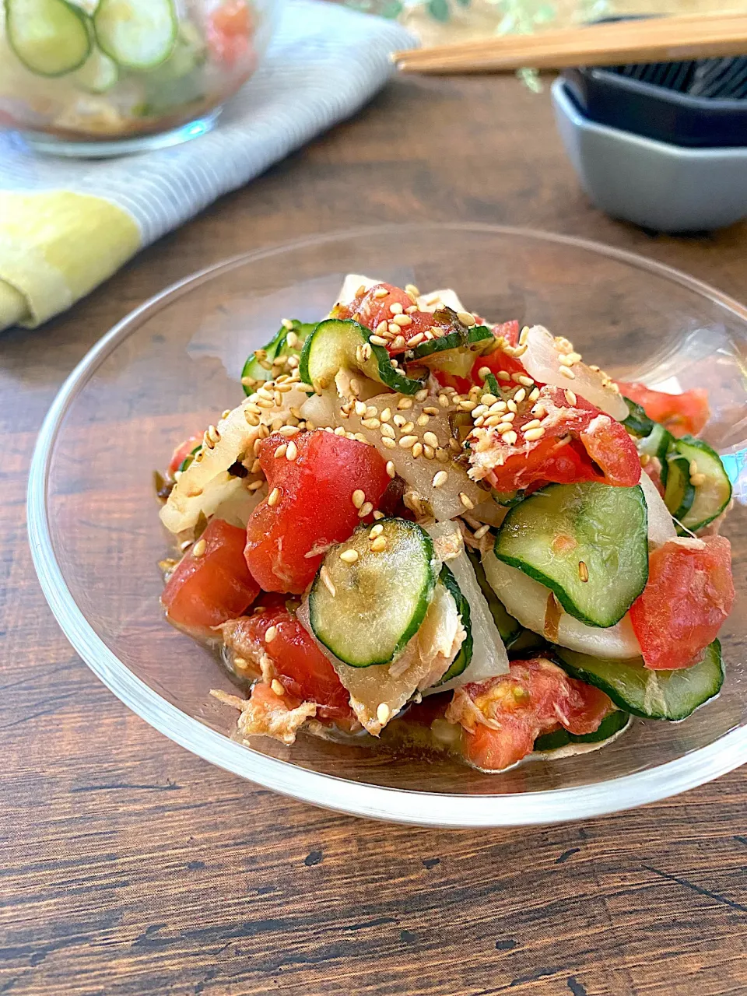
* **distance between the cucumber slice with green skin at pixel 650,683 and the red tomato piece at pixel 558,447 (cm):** 5.6
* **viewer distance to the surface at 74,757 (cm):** 28.9
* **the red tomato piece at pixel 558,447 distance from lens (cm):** 26.5
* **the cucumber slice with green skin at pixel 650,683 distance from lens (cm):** 26.6
